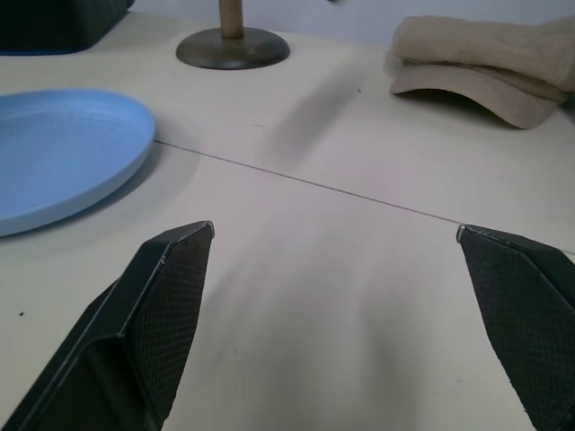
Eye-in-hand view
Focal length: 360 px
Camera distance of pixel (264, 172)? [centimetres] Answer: 28.4 cm
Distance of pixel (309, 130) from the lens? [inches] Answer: 13.5 in
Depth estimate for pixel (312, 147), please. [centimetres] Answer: 31.9 cm
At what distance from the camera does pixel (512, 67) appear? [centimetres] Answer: 34.0 cm
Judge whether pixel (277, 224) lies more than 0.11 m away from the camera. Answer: yep
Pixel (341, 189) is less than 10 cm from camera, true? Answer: nope
